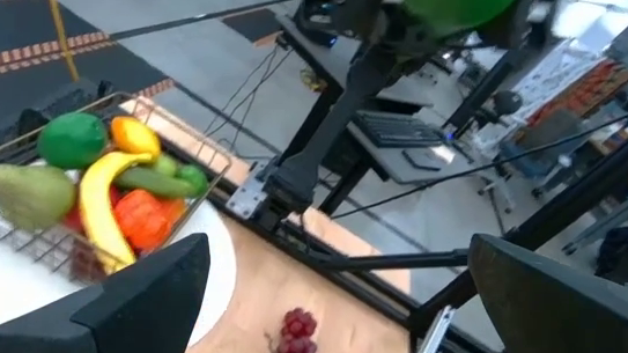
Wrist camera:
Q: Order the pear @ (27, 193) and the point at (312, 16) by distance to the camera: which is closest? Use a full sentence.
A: Between the pear @ (27, 193) and the point at (312, 16), the one that comes first in depth is the point at (312, 16).
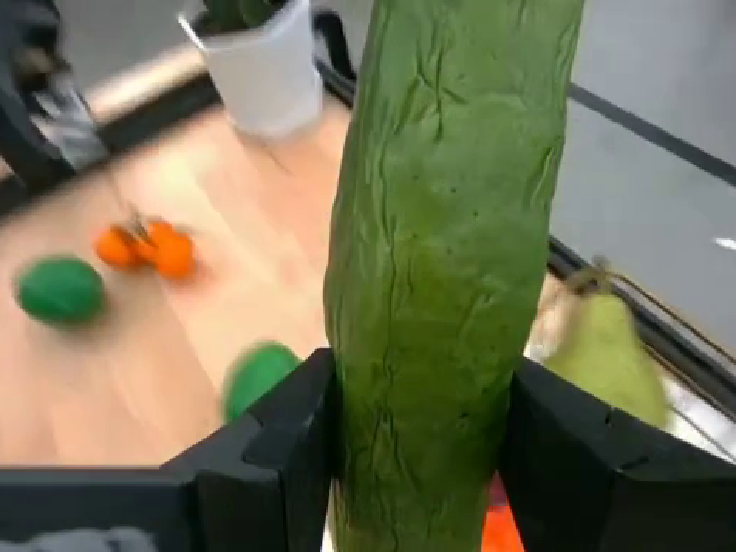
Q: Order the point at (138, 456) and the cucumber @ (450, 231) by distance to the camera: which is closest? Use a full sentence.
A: Between the point at (138, 456) and the cucumber @ (450, 231), the one that comes first in depth is the cucumber @ (450, 231).
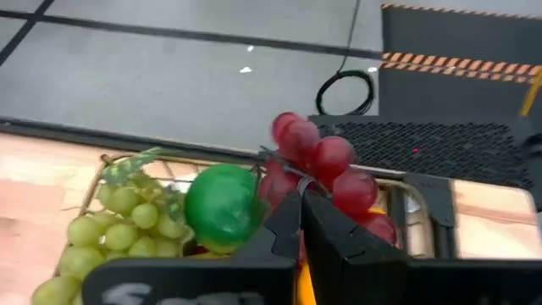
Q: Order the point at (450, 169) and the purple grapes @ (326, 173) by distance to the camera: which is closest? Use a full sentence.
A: Between the point at (450, 169) and the purple grapes @ (326, 173), the one that comes first in depth is the purple grapes @ (326, 173).
